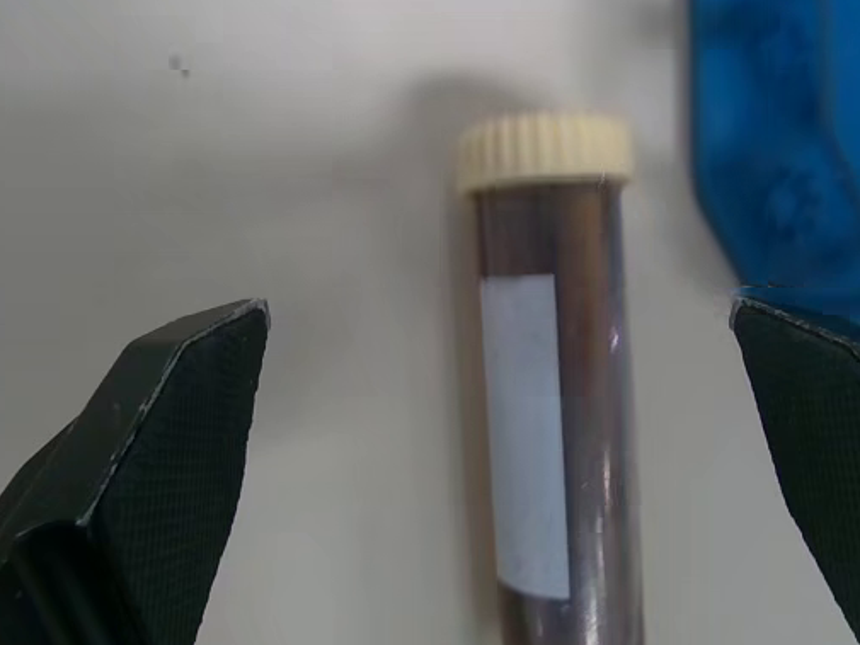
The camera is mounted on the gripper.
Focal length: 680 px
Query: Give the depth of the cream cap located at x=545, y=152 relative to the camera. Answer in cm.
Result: 13.0 cm from the camera.
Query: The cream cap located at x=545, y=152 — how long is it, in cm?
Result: Maybe 3.5 cm.
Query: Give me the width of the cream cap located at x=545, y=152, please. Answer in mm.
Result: It's about 14 mm across.
